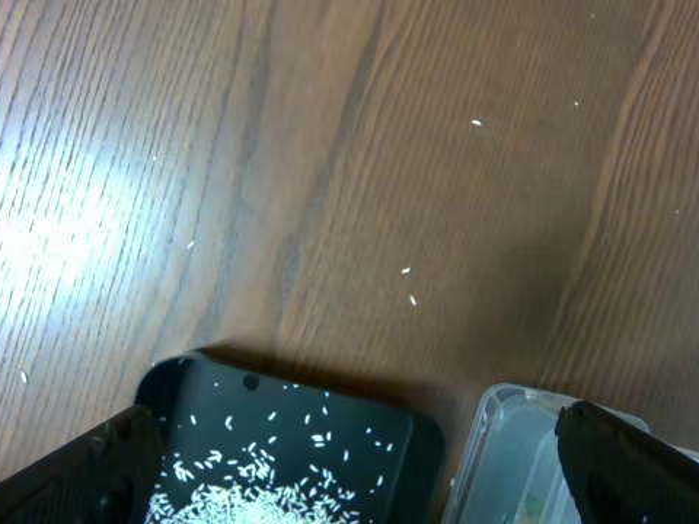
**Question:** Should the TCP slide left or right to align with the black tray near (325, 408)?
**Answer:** Left.

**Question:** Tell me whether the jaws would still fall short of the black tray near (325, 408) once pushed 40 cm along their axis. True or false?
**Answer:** False.

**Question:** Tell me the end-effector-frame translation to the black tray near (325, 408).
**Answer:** Left: 2.0 cm, then down: 15.6 cm, then forward: 17.3 cm.

